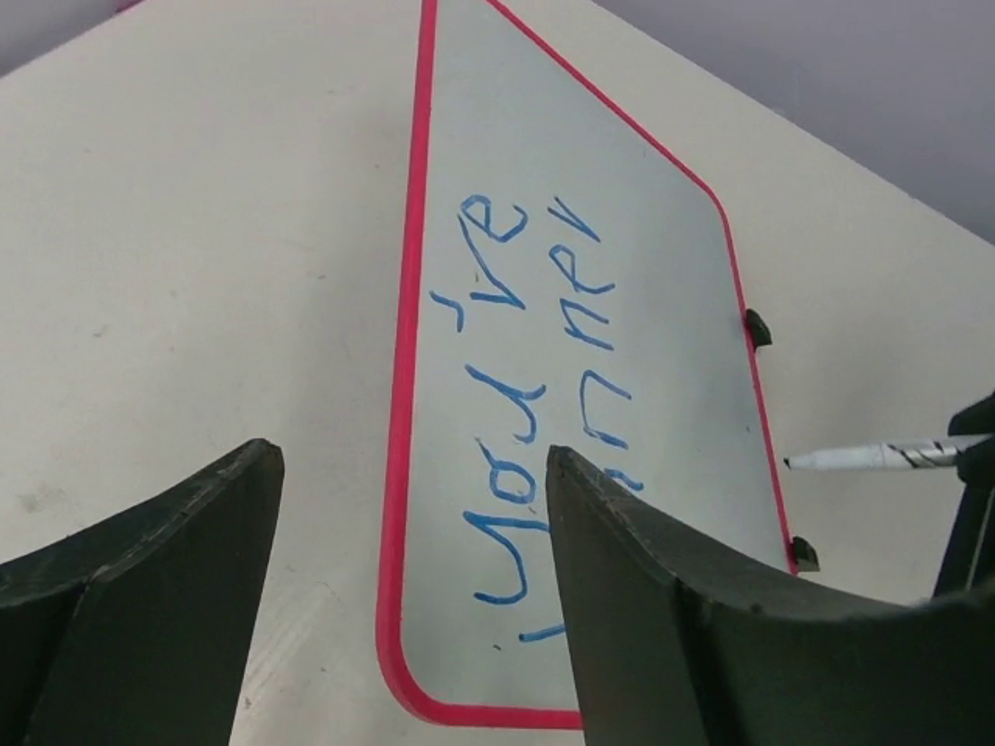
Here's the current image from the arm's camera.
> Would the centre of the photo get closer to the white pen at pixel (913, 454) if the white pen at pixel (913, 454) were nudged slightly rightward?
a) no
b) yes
a
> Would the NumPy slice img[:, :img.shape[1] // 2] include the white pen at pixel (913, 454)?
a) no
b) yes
a
